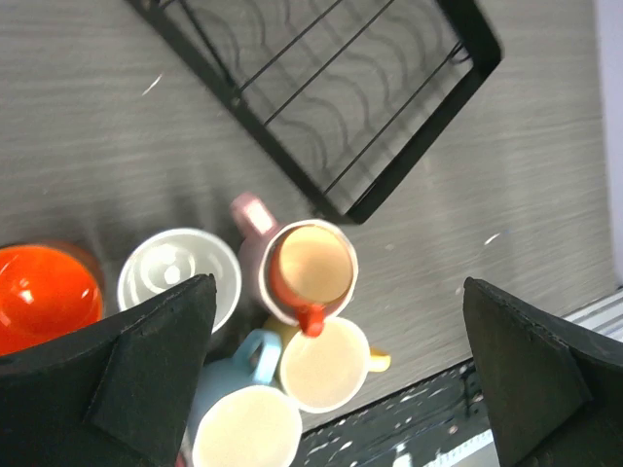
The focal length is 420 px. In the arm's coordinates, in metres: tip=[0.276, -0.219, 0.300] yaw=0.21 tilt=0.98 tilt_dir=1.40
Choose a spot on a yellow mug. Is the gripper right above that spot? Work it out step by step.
Yellow mug: at (329, 360)
Spot straight below the gripper: (220, 262)
Error right in the image ≈ 0.092 m
Error up in the image ≈ -0.085 m
Image right, in the arm's axes = (cos(yaw), sin(yaw)) = (cos(0.21), sin(0.21)) = (0.978, 0.208)
Image up, in the arm's axes = (-sin(yaw), cos(yaw)) = (-0.208, 0.978)
Move = error right × image right + error up × image up = 0.092 × (0.978, 0.208) + (-0.085) × (-0.208, 0.978) = (0.108, -0.064) m
Target = tip + move = (0.276, -0.219) + (0.108, -0.064) = (0.384, -0.283) m
Length of the move = √(0.108² + (-0.064)²) = 0.126 m
Lined up (within 0.02 m)? 0.126 ≥ 0.02, so no
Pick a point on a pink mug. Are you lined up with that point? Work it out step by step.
Pink mug: at (286, 250)
Spot straight below the gripper: (220, 262)
Error right in the image ≈ 0.044 m
Error up in the image ≈ 0.009 m
Image right, in the arm's axes = (cos(yaw), sin(yaw)) = (cos(0.21), sin(0.21)) = (0.978, 0.208)
Image up, in the arm's axes = (-sin(yaw), cos(yaw)) = (-0.208, 0.978)
Move = error right × image right + error up × image up = 0.044 × (0.978, 0.208) + 0.009 × (-0.208, 0.978) = (0.041, 0.018) m
Target = tip + move = (0.276, -0.219) + (0.041, 0.018) = (0.317, -0.201) m
Length of the move = √(0.041² + 0.018²) = 0.045 m
Lined up (within 0.02 m)? 0.045 ≥ 0.02, so no
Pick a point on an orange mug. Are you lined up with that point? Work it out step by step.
Orange mug: at (22, 297)
Spot straight below the gripper: (220, 262)
Error right in the image ≈ -0.132 m
Error up in the image ≈ -0.029 m
Image right, in the arm's axes = (cos(yaw), sin(yaw)) = (cos(0.21), sin(0.21)) = (0.978, 0.208)
Image up, in the arm's axes = (-sin(yaw), cos(yaw)) = (-0.208, 0.978)
Move = error right × image right + error up × image up = -0.132 × (0.978, 0.208) + (-0.029) × (-0.208, 0.978) = (-0.123, -0.056) m
Target = tip + move = (0.276, -0.219) + (-0.123, -0.056) = (0.153, -0.275) m
Length of the move = √((-0.123)² + (-0.056)²) = 0.135 m
Lined up (within 0.02 m)? 0.135 ≥ 0.02, so no
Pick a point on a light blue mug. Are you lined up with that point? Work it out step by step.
Light blue mug: at (243, 418)
Spot straight below the gripper: (220, 262)
Error right in the image ≈ 0.017 m
Error up in the image ≈ -0.117 m
Image right, in the arm's axes = (cos(yaw), sin(yaw)) = (cos(0.21), sin(0.21)) = (0.978, 0.208)
Image up, in the arm's axes = (-sin(yaw), cos(yaw)) = (-0.208, 0.978)
Move = error right × image right + error up × image up = 0.017 × (0.978, 0.208) + (-0.117) × (-0.208, 0.978) = (0.041, -0.111) m
Target = tip + move = (0.276, -0.219) + (0.041, -0.111) = (0.317, -0.330) m
Length of the move = √(0.041² + (-0.111)²) = 0.118 m
Lined up (within 0.02 m)? 0.118 ≥ 0.02, so no
